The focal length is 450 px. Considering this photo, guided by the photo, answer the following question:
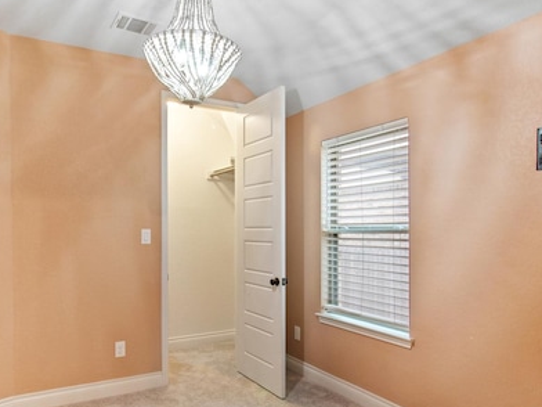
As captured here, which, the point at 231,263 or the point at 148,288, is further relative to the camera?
the point at 231,263

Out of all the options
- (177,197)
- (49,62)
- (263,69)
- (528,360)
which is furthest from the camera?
(177,197)

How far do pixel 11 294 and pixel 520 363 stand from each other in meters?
2.92

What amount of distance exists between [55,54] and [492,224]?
2866 millimetres

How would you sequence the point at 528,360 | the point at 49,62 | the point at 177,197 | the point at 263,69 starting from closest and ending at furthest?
the point at 528,360 < the point at 49,62 < the point at 263,69 < the point at 177,197

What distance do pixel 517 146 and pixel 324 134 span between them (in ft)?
4.72

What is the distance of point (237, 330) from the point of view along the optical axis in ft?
12.0

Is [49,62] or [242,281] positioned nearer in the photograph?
[49,62]

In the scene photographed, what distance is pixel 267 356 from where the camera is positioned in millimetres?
3248

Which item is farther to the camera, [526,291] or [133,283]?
[133,283]

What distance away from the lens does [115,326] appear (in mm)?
3097

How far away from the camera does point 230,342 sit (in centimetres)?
459

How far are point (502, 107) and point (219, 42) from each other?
1.42 meters

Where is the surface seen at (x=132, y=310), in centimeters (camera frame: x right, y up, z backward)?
(-104, -80, -317)

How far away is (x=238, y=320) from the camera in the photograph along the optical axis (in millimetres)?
3631

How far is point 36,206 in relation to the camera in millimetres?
2830

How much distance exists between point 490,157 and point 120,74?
2.45m

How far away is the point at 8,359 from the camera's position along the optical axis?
267 centimetres

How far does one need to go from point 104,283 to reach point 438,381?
7.34ft

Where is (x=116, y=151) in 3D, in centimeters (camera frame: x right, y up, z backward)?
(-113, 37, -316)

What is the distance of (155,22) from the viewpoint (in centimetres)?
281

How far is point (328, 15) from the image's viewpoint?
274 cm

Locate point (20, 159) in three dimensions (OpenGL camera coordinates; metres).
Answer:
(-1.65, 0.29, -2.79)
